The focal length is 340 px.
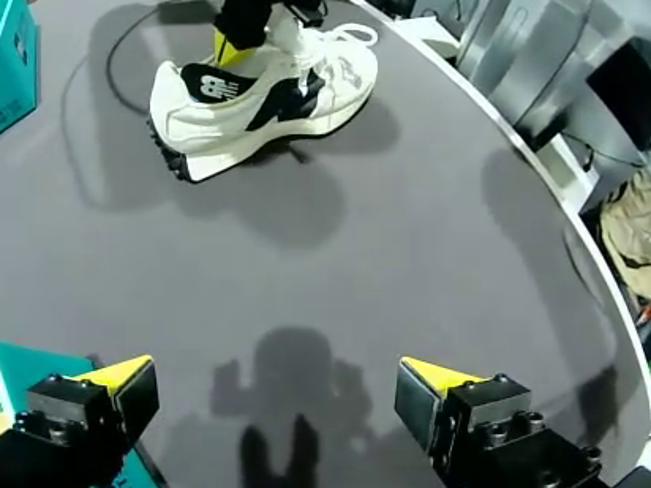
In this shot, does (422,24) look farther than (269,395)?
Yes

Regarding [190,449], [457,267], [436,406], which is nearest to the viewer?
[436,406]

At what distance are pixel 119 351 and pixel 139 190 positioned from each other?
0.171m

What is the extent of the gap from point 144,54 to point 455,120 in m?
0.484

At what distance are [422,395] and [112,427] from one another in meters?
0.088

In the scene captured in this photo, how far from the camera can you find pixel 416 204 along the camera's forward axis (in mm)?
368

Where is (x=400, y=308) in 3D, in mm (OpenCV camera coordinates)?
(74, 63, 318)

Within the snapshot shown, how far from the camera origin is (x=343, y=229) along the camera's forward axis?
0.339 metres

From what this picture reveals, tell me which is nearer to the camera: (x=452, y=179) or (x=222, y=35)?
(x=222, y=35)

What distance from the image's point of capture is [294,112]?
13.17 inches

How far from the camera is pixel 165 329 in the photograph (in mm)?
271

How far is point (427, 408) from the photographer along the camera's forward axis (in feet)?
0.295

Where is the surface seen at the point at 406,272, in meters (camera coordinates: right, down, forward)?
(0.083, 0.029, 0.334)

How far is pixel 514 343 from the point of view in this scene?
32.5 cm

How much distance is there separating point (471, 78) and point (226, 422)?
34.37 inches

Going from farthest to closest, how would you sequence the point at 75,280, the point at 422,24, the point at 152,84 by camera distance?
the point at 422,24 > the point at 152,84 > the point at 75,280

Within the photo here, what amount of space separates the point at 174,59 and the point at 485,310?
0.531 metres

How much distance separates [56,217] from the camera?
0.286 meters

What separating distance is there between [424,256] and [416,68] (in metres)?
0.328

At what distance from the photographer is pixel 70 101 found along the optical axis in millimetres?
349

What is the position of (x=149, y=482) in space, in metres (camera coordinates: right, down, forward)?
(-0.144, 0.205, 0.201)

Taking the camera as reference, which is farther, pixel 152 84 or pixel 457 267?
pixel 152 84

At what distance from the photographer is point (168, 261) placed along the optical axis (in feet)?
0.970
